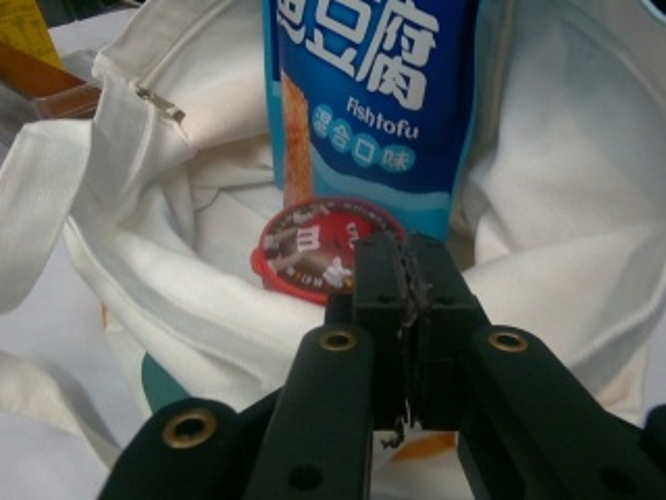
The image puts the white tote located at [577, 259] at a depth of one hundred forty-eight millimetres.
The distance from the camera to the red cup located at [313, 251] is one hundred eighty-nine millimetres.
Seen from the camera, the point at [159, 130] lies at a depth of two hundred sixty-seven millimetres.
As for the point at [202, 230] and the point at [604, 265], the farther away is the point at [202, 230].
The segment joining the white tote located at [577, 259] and the red cup located at [313, 251] has a length of ninety-nine millimetres.
The camera depth at the point at [150, 119] is two hundred sixty millimetres.
